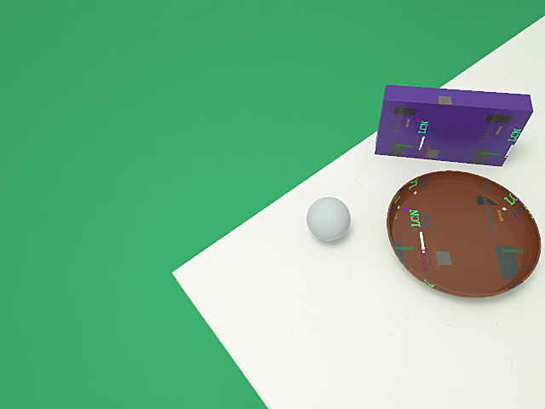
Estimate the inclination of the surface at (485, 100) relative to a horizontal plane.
approx. 0 deg
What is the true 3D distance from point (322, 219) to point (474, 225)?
approx. 156 mm
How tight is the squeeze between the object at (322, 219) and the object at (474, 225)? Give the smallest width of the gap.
approx. 35 mm
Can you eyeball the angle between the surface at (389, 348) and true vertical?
approx. 90 deg
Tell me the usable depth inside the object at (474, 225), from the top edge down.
approx. 18 mm
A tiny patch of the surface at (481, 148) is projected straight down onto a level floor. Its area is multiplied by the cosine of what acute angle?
approx. 90 deg
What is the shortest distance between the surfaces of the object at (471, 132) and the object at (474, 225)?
approx. 29 mm
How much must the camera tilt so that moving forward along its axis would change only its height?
approx. 35 deg
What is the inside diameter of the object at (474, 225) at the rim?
approx. 134 mm
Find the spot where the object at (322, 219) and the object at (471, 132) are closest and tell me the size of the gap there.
approx. 94 mm
